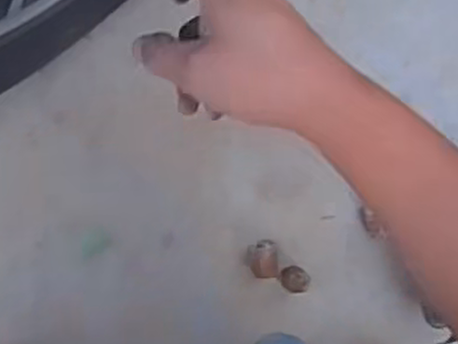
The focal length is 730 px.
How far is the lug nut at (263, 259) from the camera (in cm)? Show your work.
Edge pixels: (263, 239), (263, 280)
Actual size ≈ 3.4 cm
Size in the image = 280 - 239 = 41 px
Depth = focal length × actual size / size in the image = 730 × 3.4 / 41 = 60.5 cm
